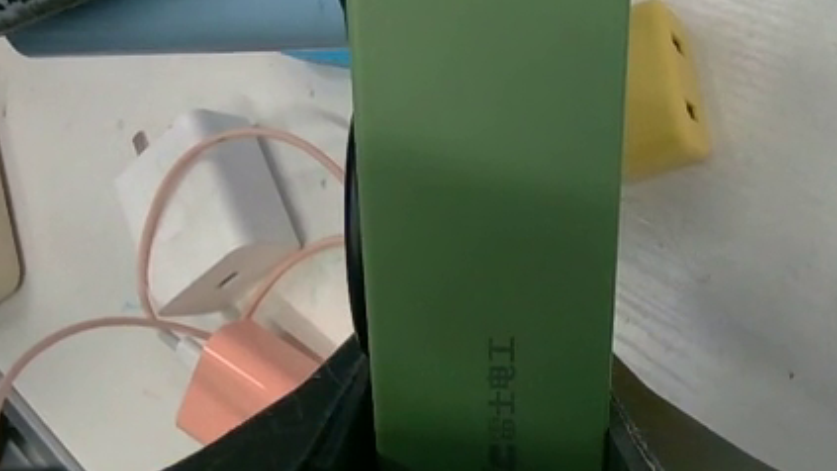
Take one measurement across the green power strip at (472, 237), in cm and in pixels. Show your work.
True size ≈ 2.7 cm
Edges: (363, 237), (616, 237)
Size in pixels = 616 − 363 = 253 px
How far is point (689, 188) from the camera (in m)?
0.21
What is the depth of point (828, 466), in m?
0.19
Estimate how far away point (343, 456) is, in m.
0.09
